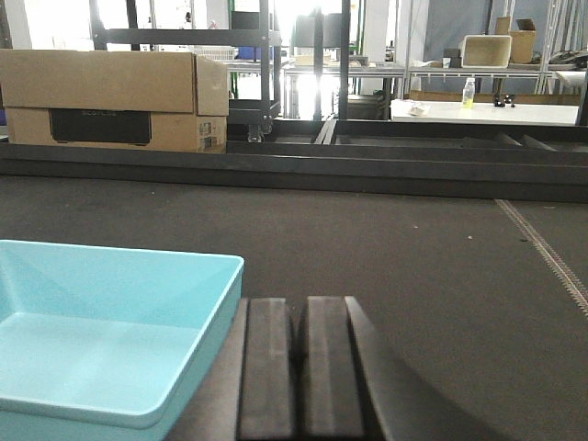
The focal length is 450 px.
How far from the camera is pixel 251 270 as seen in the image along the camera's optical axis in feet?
2.270

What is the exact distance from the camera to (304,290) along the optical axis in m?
0.643

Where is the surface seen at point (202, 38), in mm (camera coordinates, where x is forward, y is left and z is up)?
(1615, 319, 594)

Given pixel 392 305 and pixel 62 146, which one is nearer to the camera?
pixel 392 305

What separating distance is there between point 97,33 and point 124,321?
1.365 m

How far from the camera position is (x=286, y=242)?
2.560 feet

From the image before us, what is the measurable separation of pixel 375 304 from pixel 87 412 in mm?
389

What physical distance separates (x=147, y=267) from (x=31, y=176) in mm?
679

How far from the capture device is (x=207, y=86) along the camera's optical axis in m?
1.072

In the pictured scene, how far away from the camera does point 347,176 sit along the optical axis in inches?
39.24

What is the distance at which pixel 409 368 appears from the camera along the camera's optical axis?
0.088 meters

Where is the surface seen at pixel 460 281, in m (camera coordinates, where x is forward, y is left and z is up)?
(0.666, -0.245, -0.111)

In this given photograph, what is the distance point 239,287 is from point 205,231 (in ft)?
1.044

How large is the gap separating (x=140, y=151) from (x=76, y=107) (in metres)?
0.169

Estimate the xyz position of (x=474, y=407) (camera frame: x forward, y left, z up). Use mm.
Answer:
(448, -178, -198)

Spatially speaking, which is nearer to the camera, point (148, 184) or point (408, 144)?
point (148, 184)

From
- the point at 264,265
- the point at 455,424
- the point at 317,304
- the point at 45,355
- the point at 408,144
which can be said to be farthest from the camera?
the point at 408,144

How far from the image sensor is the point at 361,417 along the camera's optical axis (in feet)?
0.244

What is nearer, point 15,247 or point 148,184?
point 15,247

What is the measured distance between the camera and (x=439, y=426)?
0.069 meters

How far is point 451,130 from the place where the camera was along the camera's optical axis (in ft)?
5.800

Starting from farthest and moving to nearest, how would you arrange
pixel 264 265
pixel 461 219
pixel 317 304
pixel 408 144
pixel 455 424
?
pixel 408 144, pixel 461 219, pixel 264 265, pixel 317 304, pixel 455 424

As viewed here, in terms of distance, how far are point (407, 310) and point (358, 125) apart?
129.2 cm
